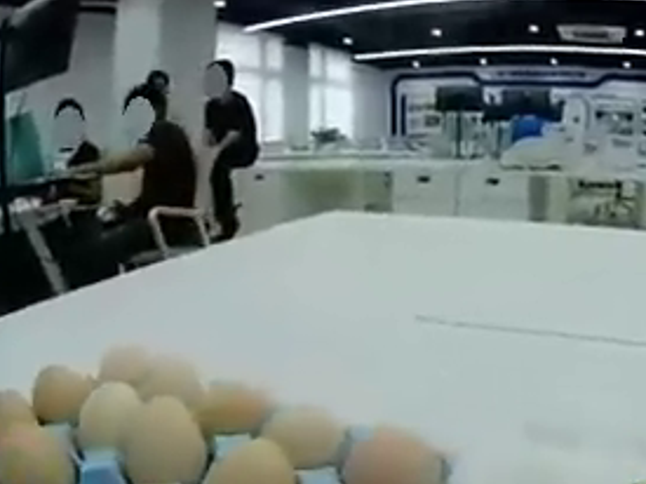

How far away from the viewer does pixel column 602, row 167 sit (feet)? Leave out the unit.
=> 8.6
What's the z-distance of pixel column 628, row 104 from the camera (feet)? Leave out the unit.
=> 14.3
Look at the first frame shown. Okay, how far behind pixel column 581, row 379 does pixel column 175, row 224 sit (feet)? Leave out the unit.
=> 5.9
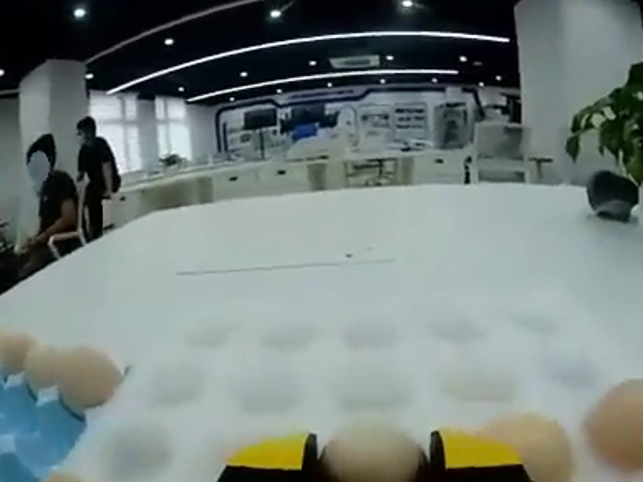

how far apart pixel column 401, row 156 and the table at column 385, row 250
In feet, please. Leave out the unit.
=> 7.8
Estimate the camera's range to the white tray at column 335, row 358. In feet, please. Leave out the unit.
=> 0.7
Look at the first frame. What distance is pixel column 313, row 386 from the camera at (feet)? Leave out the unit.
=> 1.2
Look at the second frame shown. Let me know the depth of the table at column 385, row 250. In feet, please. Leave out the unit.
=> 1.4
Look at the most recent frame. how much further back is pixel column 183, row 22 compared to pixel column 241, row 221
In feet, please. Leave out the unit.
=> 9.5
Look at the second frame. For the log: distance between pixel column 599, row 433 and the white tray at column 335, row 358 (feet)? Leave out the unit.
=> 0.5
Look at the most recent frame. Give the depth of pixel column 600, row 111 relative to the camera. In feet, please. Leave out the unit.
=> 1.5
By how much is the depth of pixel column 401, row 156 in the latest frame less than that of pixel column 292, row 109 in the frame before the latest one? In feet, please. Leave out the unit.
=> 10.6
